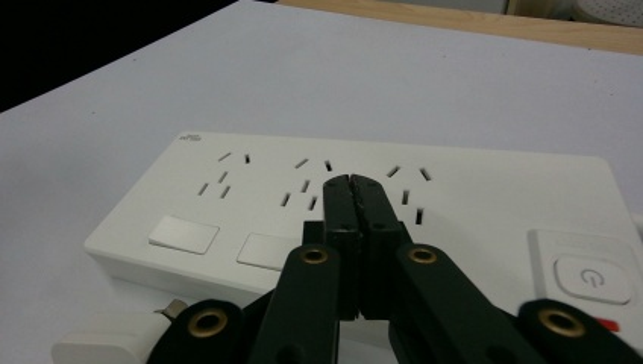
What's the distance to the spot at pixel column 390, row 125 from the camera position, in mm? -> Approx. 209 mm
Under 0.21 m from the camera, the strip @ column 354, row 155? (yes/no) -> Yes
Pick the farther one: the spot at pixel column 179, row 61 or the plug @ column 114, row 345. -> The spot at pixel column 179, row 61
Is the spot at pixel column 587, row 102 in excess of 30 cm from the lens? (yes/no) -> No
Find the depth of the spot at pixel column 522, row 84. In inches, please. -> Approx. 8.6 in
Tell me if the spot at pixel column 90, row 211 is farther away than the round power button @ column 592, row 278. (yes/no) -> Yes
